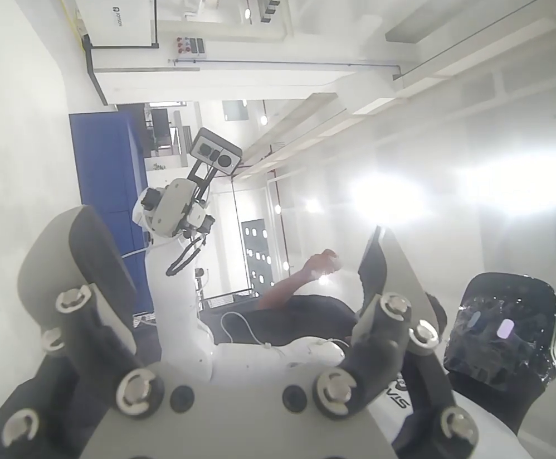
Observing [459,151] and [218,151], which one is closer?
[218,151]

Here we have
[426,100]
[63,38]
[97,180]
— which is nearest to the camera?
[97,180]

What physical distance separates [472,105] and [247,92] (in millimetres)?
3783

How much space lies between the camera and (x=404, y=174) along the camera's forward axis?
5399 millimetres

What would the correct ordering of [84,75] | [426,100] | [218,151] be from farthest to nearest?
[426,100] > [84,75] > [218,151]

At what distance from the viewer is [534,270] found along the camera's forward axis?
395.7 centimetres

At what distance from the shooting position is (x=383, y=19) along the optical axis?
4.521m

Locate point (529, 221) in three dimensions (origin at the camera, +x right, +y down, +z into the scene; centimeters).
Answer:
(352.0, -11.4, 393.8)

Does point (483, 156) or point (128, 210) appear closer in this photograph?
point (128, 210)

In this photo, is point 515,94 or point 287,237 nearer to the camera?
point 515,94

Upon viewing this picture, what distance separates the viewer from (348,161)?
6.258m

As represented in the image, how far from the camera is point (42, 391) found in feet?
0.202

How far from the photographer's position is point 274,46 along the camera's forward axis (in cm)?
450.0

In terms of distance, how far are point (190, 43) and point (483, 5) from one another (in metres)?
4.431

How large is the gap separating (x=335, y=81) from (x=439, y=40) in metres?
1.797

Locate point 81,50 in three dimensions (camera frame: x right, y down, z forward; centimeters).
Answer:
(-285.5, -261.2, 330.6)

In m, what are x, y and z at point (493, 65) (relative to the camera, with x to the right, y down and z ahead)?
(3.226, -2.431, 3.981)

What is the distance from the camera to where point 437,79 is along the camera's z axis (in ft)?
15.391

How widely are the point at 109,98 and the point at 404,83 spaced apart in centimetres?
538.7

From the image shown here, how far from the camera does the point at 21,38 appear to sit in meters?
0.377

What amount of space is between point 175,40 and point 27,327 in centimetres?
510.1

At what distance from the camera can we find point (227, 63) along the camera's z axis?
429.2 cm

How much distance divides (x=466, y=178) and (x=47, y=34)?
5956mm
